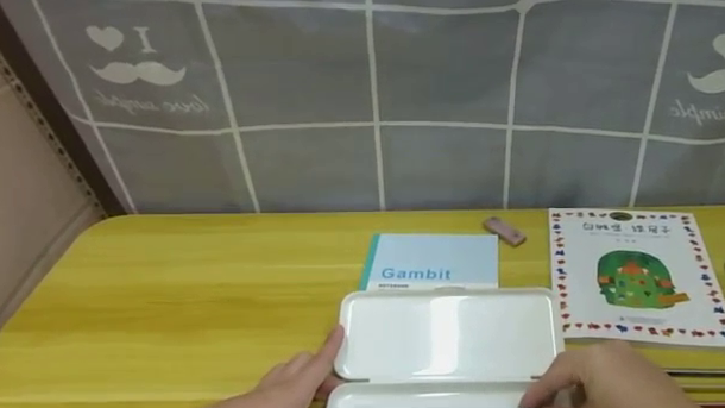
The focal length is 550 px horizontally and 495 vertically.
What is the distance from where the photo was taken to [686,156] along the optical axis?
0.581 metres

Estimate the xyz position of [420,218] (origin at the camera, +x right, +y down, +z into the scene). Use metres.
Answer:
(0.071, 0.020, 0.678)

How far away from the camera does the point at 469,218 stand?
2.158 feet

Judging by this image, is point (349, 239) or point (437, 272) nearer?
point (437, 272)

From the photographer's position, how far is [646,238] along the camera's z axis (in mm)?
570

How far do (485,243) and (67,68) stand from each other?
18.91 inches

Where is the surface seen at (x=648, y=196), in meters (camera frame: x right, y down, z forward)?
(0.344, -0.009, 0.622)

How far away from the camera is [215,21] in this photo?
56.7cm

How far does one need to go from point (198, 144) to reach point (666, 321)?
546 millimetres

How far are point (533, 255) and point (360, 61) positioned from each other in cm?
29.5

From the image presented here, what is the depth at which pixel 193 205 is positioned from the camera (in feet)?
2.465

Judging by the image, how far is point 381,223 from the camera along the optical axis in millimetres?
684

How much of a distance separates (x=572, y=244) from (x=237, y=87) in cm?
40.7

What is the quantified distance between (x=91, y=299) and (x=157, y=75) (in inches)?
10.40

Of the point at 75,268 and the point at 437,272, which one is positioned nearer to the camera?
the point at 437,272

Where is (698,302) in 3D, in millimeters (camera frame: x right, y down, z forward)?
(326, 108, 494)

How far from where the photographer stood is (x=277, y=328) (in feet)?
1.856

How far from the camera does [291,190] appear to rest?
713 mm

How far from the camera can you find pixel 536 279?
0.556 meters

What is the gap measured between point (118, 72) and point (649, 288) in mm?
592
